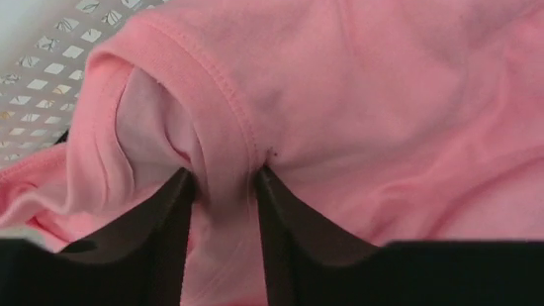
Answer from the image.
the pink cloth located at column 362, row 54 along-axis offset from fingertips ... 0.9 inches.
sideways move to the pink cloth located at column 362, row 54 ... 1.9 inches to the right.
